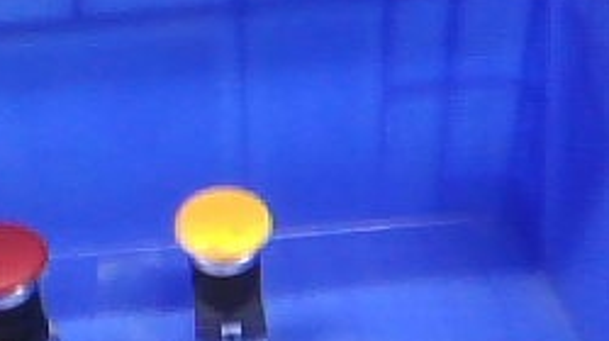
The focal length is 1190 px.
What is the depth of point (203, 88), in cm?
52.9
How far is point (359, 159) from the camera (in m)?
0.554
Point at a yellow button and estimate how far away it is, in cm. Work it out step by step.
Position in the image: (222, 225)
Opposite edges: (176, 226), (271, 226)
Size in the image = 271 - 176 = 95 px
Real size ≈ 3.7 cm
Depth = focal length × real size / size in the image = 1190 × 3.7 / 95 = 46.3 cm
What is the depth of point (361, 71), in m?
0.529
